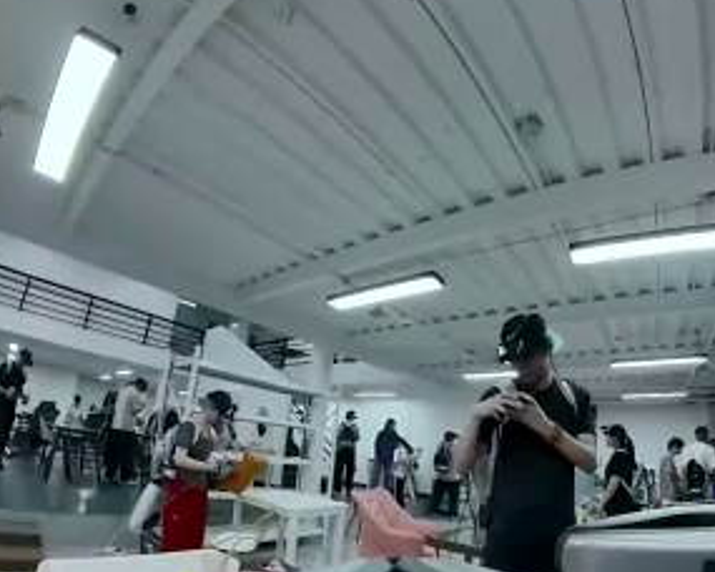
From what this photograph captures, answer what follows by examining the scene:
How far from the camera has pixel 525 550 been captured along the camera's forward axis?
0.98 m

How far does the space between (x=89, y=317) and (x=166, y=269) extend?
211.7cm

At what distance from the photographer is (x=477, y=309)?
13.773 ft

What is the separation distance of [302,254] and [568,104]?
241.0 centimetres

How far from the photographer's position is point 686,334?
3731mm

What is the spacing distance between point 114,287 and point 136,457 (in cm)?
249.4

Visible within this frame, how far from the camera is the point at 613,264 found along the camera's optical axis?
2920 mm

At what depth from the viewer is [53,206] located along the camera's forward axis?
2.88 metres

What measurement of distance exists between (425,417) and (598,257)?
3.40 metres

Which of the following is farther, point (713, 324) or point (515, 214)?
point (713, 324)

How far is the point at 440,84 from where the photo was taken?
178.0 centimetres

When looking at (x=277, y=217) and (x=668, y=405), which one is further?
(x=668, y=405)

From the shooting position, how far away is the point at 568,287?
338.9cm

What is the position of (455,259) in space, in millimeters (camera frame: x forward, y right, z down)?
(3249, 835, -242)

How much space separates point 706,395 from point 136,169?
6804mm

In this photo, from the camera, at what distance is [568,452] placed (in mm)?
1075

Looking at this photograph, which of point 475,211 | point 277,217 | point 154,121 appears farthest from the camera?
point 277,217

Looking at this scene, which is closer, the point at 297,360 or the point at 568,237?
the point at 568,237

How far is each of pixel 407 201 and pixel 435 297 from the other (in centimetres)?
161.3

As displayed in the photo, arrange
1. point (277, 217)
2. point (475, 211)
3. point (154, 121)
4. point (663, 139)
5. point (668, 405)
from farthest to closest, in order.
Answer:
point (668, 405)
point (277, 217)
point (475, 211)
point (154, 121)
point (663, 139)

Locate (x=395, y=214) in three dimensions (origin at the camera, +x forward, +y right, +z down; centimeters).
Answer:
(281.5, 27.0, -52.7)

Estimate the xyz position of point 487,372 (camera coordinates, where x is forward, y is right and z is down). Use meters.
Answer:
(4.688, 1.712, 1.093)

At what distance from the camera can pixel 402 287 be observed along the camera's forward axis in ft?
9.91
